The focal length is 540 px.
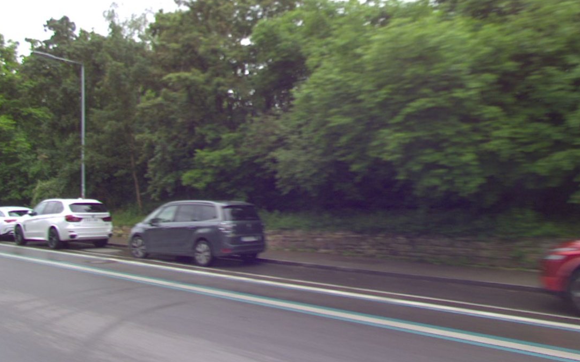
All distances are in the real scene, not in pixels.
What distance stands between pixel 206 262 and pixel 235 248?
0.86m

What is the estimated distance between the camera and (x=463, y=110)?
1156 centimetres

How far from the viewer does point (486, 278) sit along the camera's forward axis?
10.4 m

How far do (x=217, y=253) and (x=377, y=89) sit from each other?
539 cm

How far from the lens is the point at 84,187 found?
30.7 meters

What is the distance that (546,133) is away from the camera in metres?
11.4

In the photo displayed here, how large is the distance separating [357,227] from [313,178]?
1.93 metres

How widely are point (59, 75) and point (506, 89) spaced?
2180 cm

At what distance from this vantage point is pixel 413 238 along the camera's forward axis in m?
13.9

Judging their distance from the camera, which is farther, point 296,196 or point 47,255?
point 296,196

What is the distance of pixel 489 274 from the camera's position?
10.9 metres

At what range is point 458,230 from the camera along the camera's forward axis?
1311 cm

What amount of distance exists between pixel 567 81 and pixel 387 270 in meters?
5.45

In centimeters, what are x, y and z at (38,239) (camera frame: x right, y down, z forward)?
(-914, 209, 1949)

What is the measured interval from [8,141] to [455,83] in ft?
98.5

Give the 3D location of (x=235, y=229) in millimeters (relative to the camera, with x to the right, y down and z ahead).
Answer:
(-1338, 1180, 13300)

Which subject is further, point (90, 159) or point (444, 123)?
point (90, 159)

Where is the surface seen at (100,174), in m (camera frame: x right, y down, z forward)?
(-9.61, -0.29, 27.23)

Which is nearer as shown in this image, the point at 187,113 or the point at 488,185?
the point at 488,185

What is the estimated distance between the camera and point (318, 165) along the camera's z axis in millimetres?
15240

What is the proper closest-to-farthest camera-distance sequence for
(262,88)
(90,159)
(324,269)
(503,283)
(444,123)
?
(503,283) < (444,123) < (324,269) < (262,88) < (90,159)

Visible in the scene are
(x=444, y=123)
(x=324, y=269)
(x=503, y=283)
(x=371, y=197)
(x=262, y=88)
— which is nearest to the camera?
(x=503, y=283)

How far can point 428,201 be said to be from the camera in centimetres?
1616
